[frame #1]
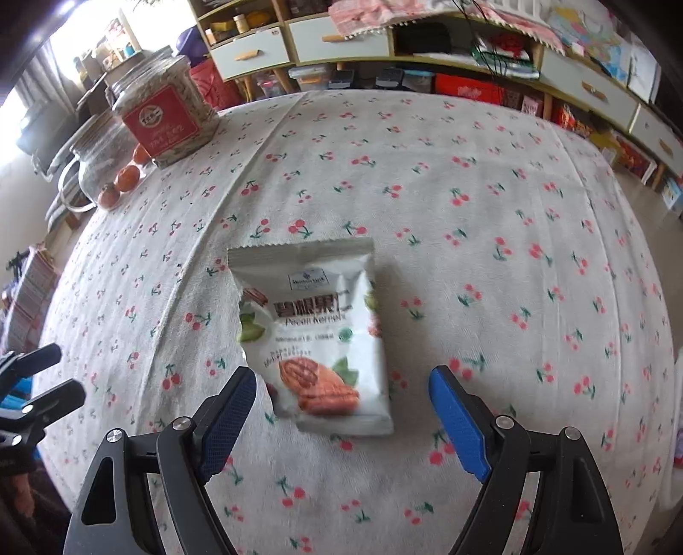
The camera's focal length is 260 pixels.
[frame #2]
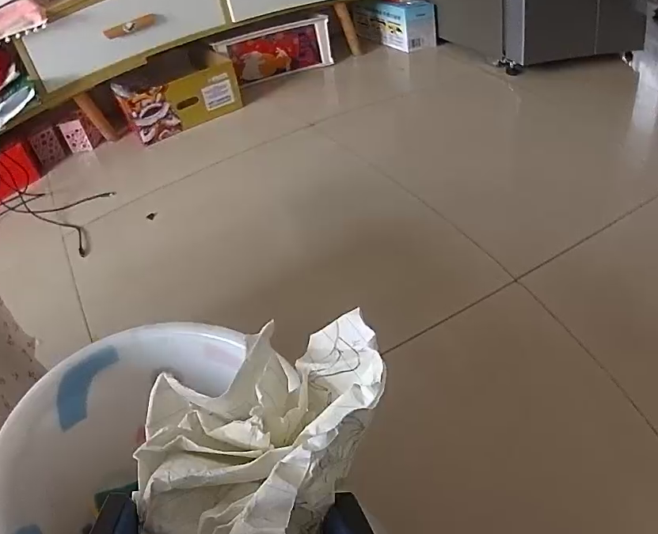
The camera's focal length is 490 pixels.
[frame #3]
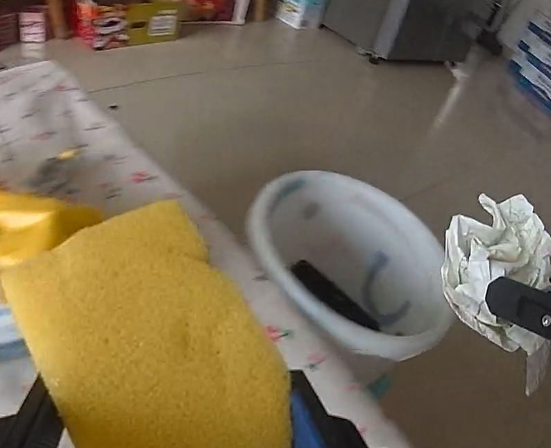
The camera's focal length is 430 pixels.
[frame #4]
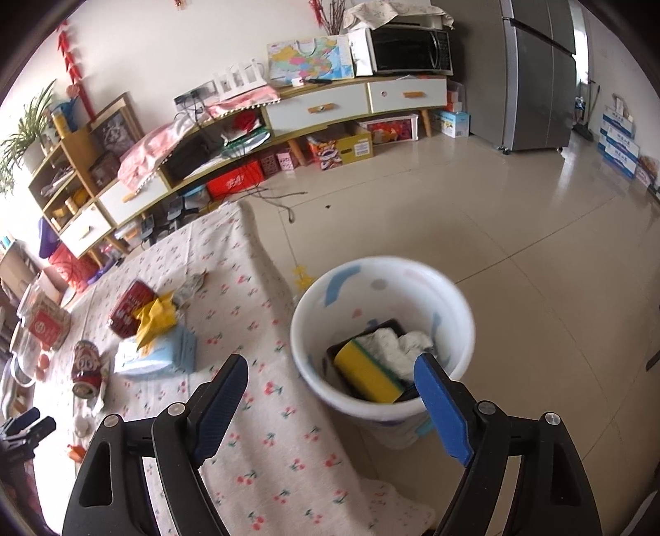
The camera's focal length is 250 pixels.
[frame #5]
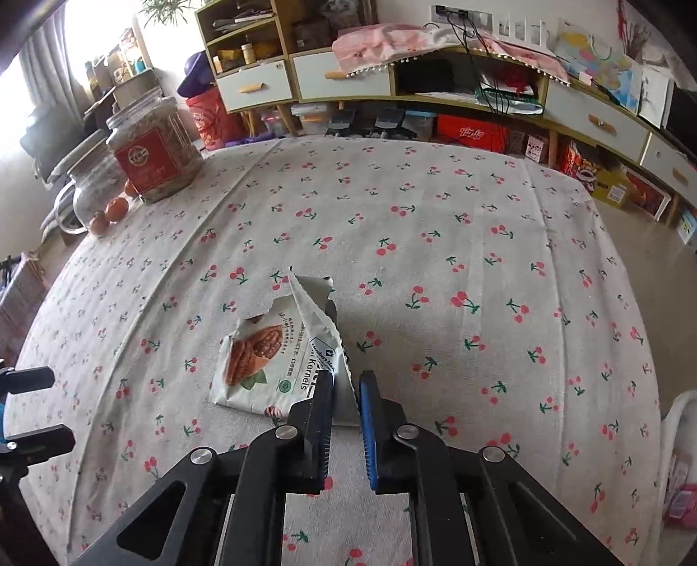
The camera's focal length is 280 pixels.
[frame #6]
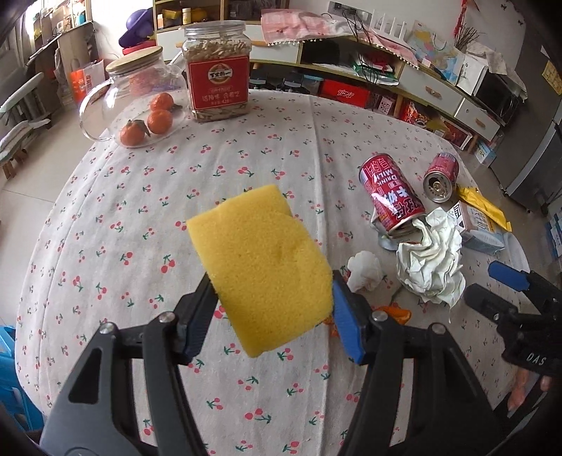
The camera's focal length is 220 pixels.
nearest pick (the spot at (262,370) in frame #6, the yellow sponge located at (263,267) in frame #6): the yellow sponge located at (263,267) in frame #6
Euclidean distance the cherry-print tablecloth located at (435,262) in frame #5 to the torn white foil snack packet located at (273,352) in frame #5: 0.117 meters
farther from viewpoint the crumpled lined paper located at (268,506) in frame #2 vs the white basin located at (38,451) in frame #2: the white basin
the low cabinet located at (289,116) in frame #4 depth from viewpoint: 0.917 meters
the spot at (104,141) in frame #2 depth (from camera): 1.170 meters
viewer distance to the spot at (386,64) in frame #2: 1.346 meters
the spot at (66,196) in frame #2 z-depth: 1.005 meters
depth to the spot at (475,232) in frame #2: 0.787 meters
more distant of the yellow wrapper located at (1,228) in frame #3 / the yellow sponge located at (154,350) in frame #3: the yellow wrapper
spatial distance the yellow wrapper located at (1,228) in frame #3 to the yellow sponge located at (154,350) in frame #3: 0.142 meters
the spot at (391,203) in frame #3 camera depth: 0.408 meters
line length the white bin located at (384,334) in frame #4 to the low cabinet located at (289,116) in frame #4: 1.053 meters
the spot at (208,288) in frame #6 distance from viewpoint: 0.095 meters
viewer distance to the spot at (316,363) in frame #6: 0.136 meters
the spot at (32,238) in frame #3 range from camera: 0.170 meters
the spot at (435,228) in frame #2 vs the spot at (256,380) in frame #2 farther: the spot at (435,228) in frame #2
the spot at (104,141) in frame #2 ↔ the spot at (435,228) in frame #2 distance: 0.878 meters
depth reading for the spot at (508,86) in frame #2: 1.221 meters
